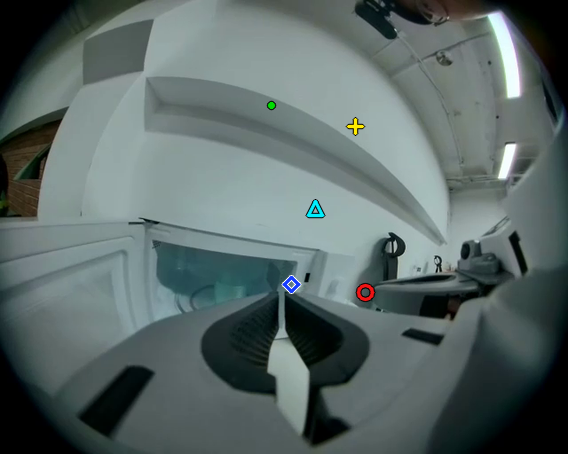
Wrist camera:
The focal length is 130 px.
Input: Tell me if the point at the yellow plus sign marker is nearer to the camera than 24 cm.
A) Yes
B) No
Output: B
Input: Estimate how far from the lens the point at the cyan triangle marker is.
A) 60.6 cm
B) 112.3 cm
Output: A
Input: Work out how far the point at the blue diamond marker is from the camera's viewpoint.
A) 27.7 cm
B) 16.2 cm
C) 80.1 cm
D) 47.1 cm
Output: A
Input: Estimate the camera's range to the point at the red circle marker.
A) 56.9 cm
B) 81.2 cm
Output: B
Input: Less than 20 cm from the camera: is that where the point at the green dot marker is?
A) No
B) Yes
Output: A
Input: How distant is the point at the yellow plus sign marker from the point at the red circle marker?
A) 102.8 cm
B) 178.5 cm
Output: A
